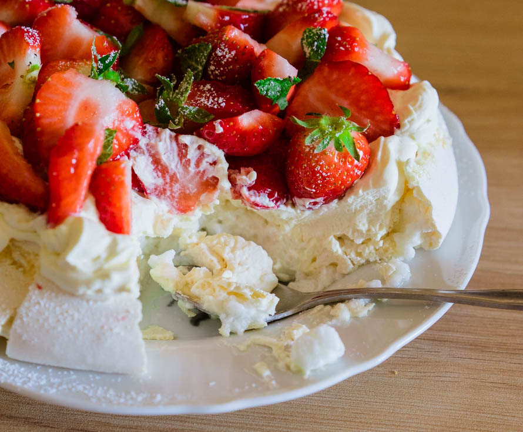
| depth reading for the whole strawberry located at (325, 159) | 291 millimeters. |
| the red strawberry located at (347, 95) ↔ the whole strawberry located at (325, 159) distance | 31 millimeters. |
| the red strawberry located at (347, 95) depth from viewpoint | 307 millimeters. |
| camera distance the point at (370, 104) minus the point at (106, 213) | 40 millimeters. |
| line length the point at (106, 213) to the point at (276, 248) | 79 millimeters. |
| camera-to-point at (379, 156) distance | 302 millimeters. |
| est. distance the point at (379, 156) to the point at (370, 104) | 20 millimeters. |
